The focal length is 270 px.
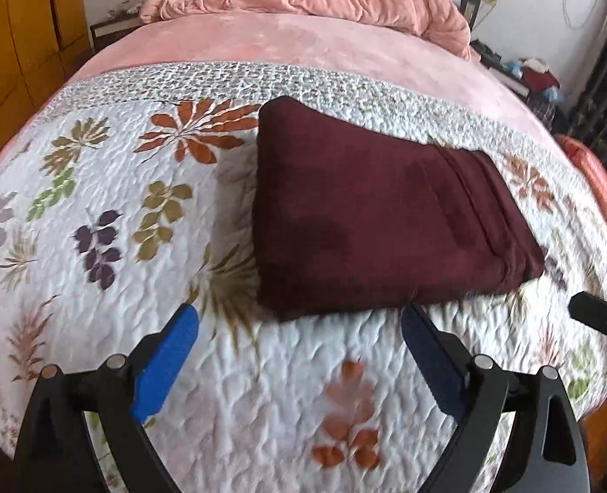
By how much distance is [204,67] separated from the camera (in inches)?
16.18

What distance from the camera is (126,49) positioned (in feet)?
1.664

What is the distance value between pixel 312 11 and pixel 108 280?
45.12 inches

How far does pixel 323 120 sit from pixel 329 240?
0.145 m

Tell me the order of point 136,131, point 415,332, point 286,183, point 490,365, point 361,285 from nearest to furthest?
point 490,365, point 415,332, point 361,285, point 286,183, point 136,131

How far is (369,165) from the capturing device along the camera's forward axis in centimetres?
23.8

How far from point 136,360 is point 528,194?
1.878ft

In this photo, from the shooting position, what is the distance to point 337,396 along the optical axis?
0.623ft

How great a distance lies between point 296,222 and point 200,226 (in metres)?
0.106

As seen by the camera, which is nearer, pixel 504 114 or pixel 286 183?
pixel 286 183

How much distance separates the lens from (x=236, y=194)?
0.266m

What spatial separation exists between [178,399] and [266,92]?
0.420 m

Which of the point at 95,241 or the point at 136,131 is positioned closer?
the point at 95,241

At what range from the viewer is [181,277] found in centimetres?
21.5

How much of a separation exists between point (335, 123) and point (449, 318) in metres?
0.232

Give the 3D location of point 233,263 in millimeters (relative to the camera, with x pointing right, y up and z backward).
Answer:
(-60, -15, -229)

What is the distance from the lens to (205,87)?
1.220 feet

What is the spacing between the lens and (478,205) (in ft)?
0.776

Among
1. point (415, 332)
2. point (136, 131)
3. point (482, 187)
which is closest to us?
point (415, 332)

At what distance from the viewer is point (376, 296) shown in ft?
0.581

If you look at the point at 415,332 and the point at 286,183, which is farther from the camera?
the point at 286,183

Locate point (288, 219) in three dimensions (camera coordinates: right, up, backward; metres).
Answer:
(-0.010, 0.019, -0.191)

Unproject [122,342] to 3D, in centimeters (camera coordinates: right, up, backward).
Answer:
(-14.8, -8.1, -17.7)
